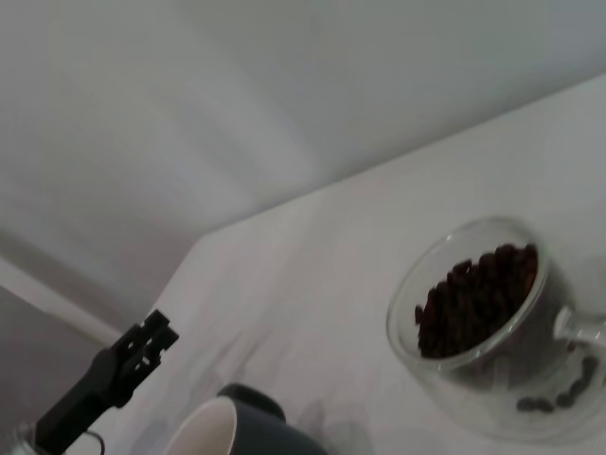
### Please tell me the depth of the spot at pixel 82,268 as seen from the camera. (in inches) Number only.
51.5

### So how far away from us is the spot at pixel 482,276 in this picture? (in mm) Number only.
294

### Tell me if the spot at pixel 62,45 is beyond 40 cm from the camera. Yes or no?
Yes.

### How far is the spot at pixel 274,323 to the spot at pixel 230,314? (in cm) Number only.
11.1

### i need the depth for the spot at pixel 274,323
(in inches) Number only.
22.3

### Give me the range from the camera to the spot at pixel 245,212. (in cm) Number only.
84.2

